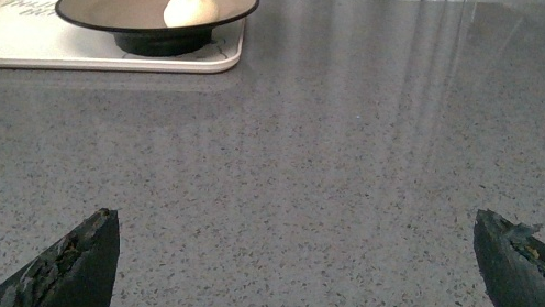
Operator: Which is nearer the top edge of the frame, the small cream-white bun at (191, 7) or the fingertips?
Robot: The small cream-white bun at (191, 7)
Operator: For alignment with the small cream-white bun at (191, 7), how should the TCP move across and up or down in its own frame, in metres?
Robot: Left by 0.071 m; down by 0.050 m
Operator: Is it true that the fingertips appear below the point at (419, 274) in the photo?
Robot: No
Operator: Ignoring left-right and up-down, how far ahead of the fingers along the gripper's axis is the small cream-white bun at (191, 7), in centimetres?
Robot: 36.8 cm
